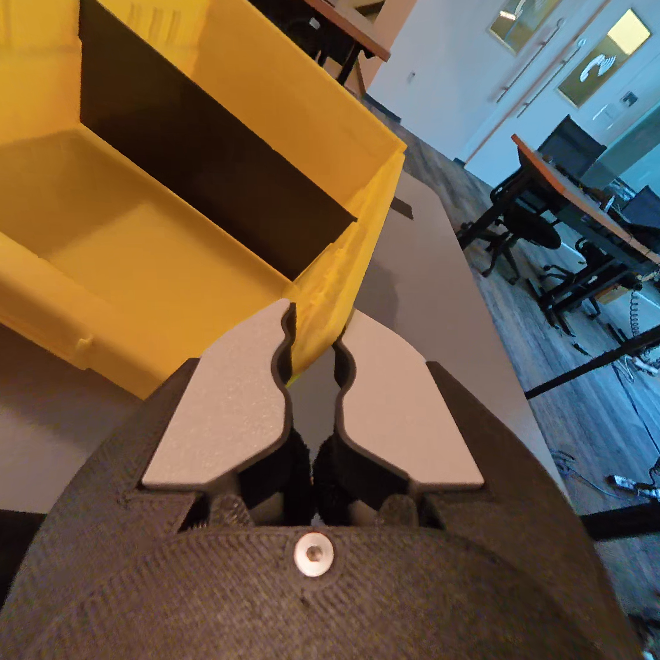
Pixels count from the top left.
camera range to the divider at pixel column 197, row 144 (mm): 207
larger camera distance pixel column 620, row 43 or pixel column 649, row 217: pixel column 620, row 43
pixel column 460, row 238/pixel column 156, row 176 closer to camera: pixel column 156, row 176
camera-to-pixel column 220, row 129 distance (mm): 199
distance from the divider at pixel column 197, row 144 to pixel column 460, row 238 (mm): 2500
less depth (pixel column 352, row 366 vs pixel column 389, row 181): pixel column 352, row 366
